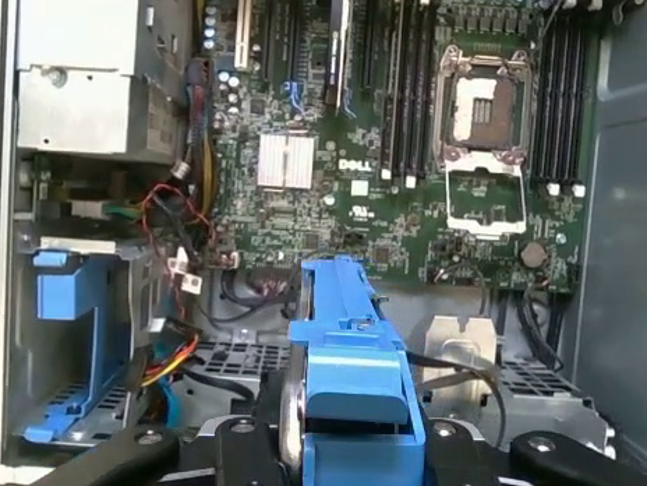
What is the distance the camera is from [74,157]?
1.156 feet

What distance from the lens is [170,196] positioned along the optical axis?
1.268 feet

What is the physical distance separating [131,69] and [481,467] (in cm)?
27.6

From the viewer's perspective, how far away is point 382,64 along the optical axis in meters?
0.450

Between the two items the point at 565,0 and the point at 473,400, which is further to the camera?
the point at 565,0

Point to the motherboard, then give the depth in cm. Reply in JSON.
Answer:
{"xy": [402, 94], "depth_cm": 45.1}

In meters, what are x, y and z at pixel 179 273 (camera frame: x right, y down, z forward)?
(-0.107, 0.022, 0.406)

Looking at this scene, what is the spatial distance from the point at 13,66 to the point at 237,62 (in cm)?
17.8

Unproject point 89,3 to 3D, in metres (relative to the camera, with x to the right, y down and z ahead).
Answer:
(-0.130, -0.133, 0.294)

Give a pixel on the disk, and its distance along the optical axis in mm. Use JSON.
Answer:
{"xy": [352, 400], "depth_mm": 106}

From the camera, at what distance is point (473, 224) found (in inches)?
17.28

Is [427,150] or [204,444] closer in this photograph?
[204,444]

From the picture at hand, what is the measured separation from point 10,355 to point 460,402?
0.295 m

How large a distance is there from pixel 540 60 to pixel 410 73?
109mm

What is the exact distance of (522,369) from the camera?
1.532 feet

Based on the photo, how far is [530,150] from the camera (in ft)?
1.527

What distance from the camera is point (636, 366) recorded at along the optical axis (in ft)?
1.283

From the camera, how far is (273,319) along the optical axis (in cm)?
47.7

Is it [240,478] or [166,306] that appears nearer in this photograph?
[240,478]
